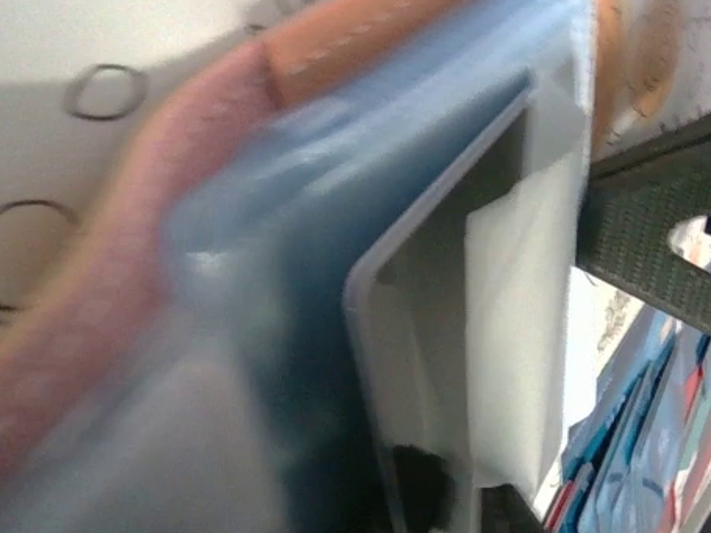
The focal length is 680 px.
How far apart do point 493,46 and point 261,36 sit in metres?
0.032

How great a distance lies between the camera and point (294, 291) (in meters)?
0.073

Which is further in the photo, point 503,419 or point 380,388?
point 503,419

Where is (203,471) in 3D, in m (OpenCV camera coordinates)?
(-0.015, 0.021, 0.071)

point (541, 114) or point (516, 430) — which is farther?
point (516, 430)

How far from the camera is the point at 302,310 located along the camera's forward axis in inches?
2.95

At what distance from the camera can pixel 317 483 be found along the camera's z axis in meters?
0.085

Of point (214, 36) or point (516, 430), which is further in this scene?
point (516, 430)

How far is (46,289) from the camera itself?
0.056 m

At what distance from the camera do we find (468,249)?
0.094 metres

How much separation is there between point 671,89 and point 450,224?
0.101m

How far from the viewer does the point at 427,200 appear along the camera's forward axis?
8.3cm

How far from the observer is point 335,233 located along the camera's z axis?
7.4 cm

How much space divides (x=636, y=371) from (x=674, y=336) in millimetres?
39

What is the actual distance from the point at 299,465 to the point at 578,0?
74 mm

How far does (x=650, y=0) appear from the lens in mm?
133

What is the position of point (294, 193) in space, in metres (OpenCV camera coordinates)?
(-0.006, -0.007, 0.068)

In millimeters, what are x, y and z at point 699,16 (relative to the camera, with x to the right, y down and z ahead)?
(85, -62, 159)

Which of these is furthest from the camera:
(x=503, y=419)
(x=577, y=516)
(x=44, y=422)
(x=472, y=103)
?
(x=577, y=516)

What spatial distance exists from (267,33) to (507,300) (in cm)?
6.0

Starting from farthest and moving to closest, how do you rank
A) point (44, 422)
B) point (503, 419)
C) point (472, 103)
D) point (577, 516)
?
point (577, 516)
point (503, 419)
point (472, 103)
point (44, 422)

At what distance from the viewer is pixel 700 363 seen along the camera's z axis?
28.2 centimetres
